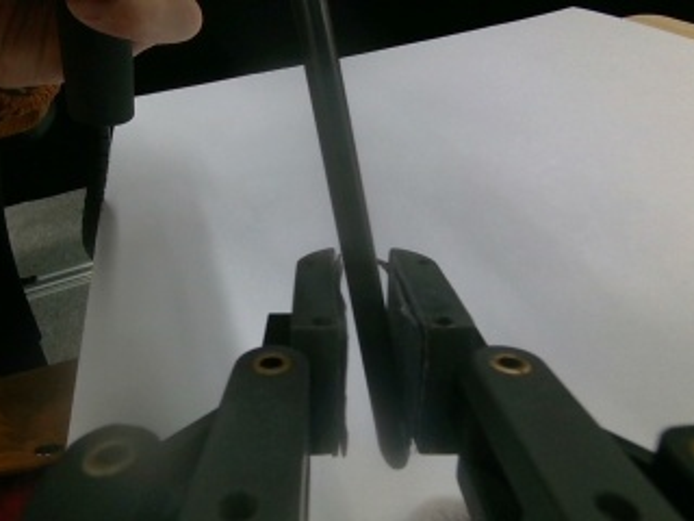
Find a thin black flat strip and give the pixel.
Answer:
[339, 163]

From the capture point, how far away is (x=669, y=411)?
0.173m

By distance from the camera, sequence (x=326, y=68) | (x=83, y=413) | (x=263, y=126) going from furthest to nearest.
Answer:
1. (x=263, y=126)
2. (x=83, y=413)
3. (x=326, y=68)

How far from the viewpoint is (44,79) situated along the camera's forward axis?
0.171 metres

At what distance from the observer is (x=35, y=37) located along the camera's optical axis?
161 millimetres

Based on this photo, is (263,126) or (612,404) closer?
(612,404)

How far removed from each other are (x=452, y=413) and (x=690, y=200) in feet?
0.838

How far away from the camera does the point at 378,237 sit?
0.848 feet

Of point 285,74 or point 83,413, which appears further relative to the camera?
point 285,74

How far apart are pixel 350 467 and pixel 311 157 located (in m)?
0.221

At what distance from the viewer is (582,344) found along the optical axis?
0.197m

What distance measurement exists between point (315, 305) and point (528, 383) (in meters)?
0.036

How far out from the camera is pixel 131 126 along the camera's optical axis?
398 mm

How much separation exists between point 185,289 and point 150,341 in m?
0.035

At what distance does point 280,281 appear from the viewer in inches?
9.41

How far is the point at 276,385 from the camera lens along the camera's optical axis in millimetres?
64

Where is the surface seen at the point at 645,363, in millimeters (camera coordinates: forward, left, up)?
(188, -115, -40)

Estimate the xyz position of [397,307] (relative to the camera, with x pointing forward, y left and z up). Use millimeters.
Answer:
(84, -9, -8)
